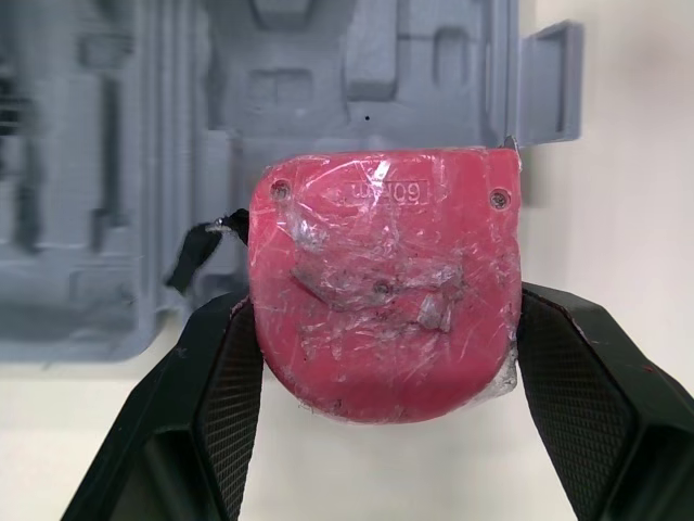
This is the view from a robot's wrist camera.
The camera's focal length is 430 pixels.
(1) Pixel x=390, y=330 is it farther from camera than pixel x=129, y=165? True or false?
Solution: False.
(2) The red tape measure at x=382, y=316 and pixel x=249, y=266: distance, in inches? Reply in plain English.
Solution: About 1.1 inches.
(3) distance camera the red tape measure at x=382, y=316
Use inches. Reply in plain English.
Solution: 3.2 inches or so.
